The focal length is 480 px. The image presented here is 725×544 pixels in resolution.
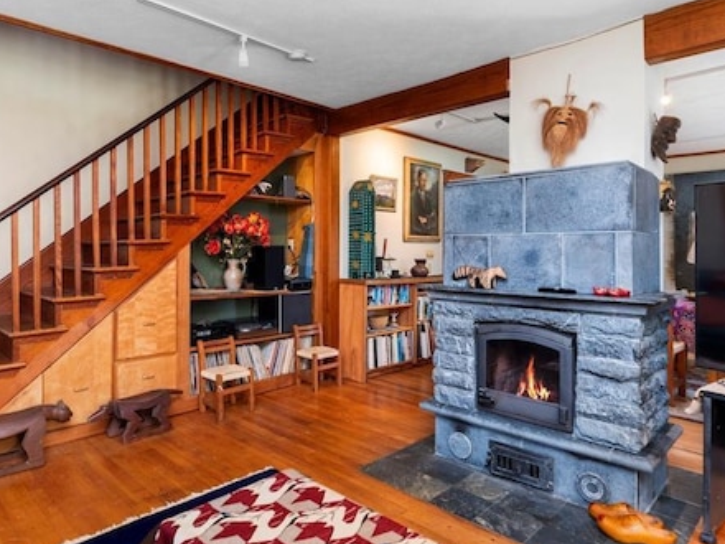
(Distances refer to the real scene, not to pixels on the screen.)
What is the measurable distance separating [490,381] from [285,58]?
2508mm

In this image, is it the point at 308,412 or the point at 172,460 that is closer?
the point at 172,460

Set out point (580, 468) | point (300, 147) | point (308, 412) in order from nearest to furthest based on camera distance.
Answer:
point (580, 468) → point (308, 412) → point (300, 147)

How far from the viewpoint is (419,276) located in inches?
211

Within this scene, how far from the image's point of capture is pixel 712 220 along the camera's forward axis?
92.3 inches

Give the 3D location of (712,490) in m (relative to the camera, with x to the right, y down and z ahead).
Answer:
(1.50, 0.94, 2.26)

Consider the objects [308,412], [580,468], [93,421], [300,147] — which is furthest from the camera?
[300,147]

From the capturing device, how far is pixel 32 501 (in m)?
2.28

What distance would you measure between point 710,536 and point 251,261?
11.4ft

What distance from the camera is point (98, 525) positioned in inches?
83.7

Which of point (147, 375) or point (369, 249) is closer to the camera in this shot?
point (147, 375)

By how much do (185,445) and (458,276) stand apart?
2.08 m

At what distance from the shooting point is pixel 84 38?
2.82m

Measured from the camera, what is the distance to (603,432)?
2509mm

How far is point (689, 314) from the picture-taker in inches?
204

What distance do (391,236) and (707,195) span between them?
3.40 metres

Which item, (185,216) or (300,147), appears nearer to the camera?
(185,216)

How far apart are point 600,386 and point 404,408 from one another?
170 cm

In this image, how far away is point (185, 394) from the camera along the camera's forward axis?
3598 millimetres

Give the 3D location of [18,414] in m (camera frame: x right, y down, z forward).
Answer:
(-2.06, 0.85, 2.67)

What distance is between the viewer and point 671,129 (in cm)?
288

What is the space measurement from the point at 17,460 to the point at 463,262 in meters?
2.98

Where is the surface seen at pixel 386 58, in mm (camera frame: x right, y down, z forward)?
(150, -1476, 3281)
